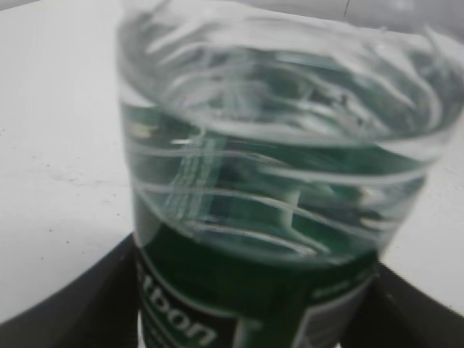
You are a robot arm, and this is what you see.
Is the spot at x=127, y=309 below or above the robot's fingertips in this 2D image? below
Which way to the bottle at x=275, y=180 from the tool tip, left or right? right
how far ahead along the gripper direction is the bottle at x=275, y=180 3.3 in
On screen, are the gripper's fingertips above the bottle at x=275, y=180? no
